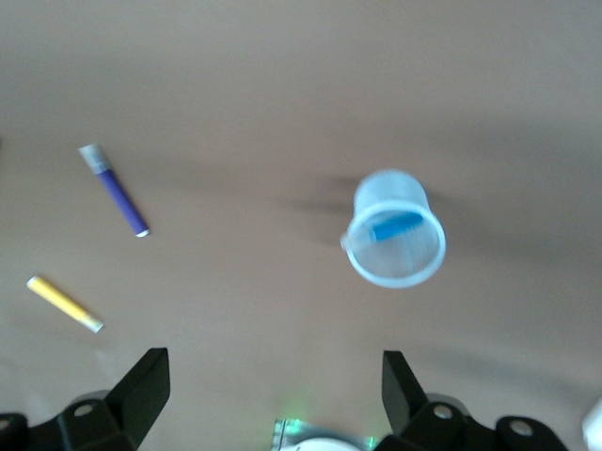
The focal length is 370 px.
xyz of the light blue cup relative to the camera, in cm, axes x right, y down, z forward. (7.4, 1.0, 35.6)
